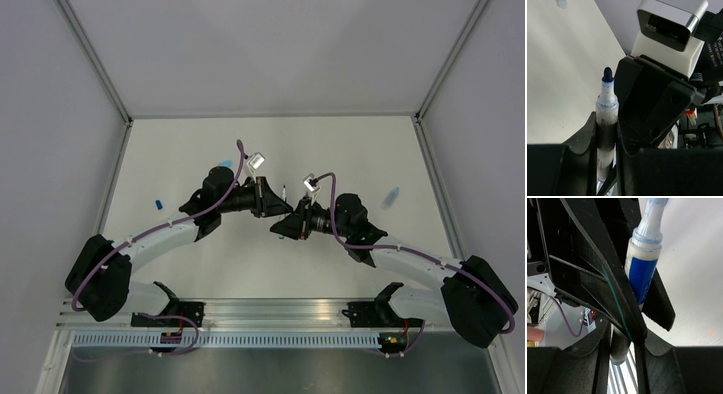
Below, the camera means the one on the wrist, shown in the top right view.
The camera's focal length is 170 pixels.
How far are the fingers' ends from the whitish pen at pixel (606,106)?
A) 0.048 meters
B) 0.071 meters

A

